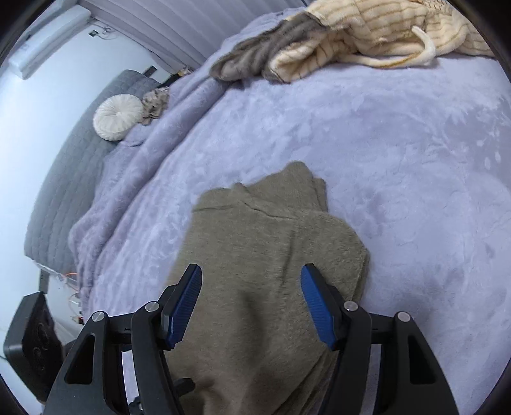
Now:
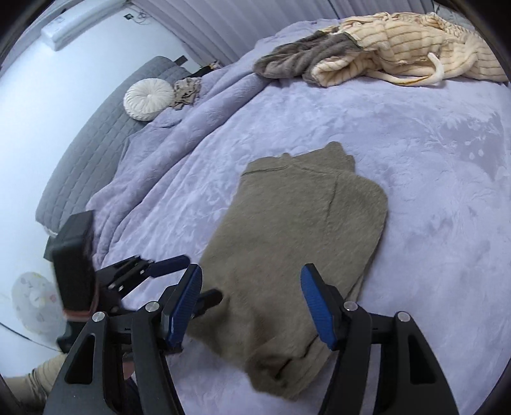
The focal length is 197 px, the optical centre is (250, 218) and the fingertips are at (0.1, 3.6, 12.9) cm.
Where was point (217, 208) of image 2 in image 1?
[176, 249]
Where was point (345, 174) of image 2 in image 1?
[305, 218]
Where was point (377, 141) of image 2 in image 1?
[358, 152]
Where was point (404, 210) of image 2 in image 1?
[398, 260]
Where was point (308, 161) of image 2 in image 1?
[263, 192]
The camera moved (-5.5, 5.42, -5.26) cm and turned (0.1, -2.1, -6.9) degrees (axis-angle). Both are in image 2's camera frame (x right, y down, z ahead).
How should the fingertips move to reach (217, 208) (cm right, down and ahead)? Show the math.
Same point in image 1: (176, 249)
Lens distortion: too large to triangulate
Depth by eye ~ 35.5 cm
Right of the camera = (x - centre x) * depth / focal length = (217 - 250) * 35.5 / 197 = -5.9 cm
Down from the camera = (y - centre y) * depth / focal length = (208 - 218) * 35.5 / 197 = -1.8 cm
From the fingertips = (right, down, depth) - fingertips = (-5.9, -1.8, 35.5) - (0.1, 3.6, 12.9) = (-6.0, -5.4, 22.6) cm
Between the fingers? no
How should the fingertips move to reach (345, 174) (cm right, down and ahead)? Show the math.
Same point in image 1: (305, 218)
Lens distortion: too large to triangulate
Depth by eye ~ 20.1 cm
Right of the camera ~ 10.7 cm
Down from the camera ~ -4.9 cm
From the fingertips = (right, down, depth) - fingertips = (10.7, -4.9, 20.1) - (0.1, 3.6, 12.9) = (10.6, -8.5, 7.2) cm
Between the fingers? no
